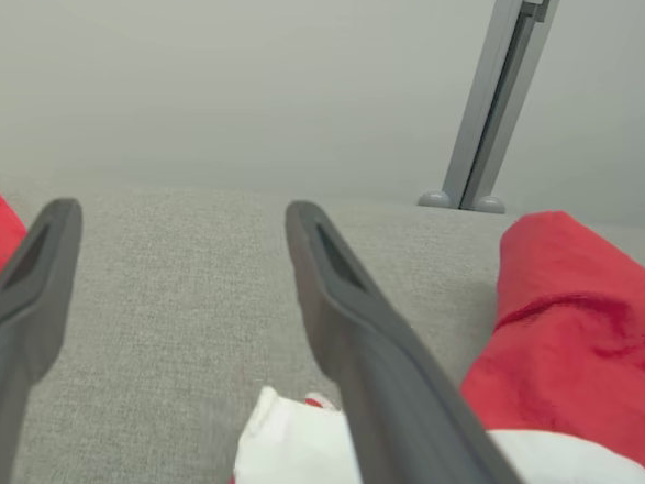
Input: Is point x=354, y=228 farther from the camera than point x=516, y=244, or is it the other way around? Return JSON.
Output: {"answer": "point x=354, y=228"}
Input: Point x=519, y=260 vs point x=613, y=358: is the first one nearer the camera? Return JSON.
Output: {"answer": false}
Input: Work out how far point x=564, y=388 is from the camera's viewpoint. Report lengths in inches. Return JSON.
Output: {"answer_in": 9}
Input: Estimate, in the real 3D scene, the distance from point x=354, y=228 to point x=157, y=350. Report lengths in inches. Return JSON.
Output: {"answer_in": 7}
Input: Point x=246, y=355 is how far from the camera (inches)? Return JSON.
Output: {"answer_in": 11}
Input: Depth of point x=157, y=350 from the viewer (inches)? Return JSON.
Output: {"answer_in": 10}
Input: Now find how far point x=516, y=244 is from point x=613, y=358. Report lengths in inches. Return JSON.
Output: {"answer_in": 3}
